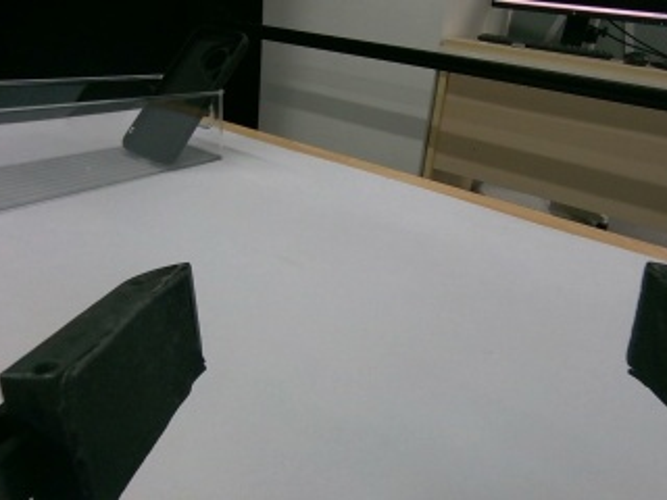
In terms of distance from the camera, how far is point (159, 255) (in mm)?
321

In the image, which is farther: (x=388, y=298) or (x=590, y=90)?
(x=590, y=90)

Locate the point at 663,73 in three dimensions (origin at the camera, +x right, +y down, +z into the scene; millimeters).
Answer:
(851, -455, 1085)

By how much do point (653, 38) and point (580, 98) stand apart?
68.9 centimetres

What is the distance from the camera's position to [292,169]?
1.664ft

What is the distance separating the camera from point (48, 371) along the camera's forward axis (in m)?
0.058

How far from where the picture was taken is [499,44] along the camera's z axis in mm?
1377

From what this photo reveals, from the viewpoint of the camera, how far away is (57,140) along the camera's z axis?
376 millimetres

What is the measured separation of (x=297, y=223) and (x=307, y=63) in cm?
147.0

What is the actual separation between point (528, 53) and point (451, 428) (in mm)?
1344

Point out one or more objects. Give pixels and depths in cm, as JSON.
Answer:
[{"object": "case", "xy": [184, 101], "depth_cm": 44.9}, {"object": "tray", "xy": [61, 171], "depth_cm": 38.8}]

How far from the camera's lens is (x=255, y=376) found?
0.736 feet

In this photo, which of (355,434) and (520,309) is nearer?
(355,434)

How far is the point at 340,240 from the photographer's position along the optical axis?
362 mm

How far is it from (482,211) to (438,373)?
251 millimetres

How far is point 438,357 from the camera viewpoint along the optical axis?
0.245 meters

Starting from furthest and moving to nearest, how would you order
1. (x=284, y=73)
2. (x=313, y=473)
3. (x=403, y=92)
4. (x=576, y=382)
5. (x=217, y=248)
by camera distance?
(x=284, y=73) > (x=403, y=92) > (x=217, y=248) > (x=576, y=382) > (x=313, y=473)

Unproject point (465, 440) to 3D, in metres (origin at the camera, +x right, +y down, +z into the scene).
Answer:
(0.059, 0.085, 0.196)
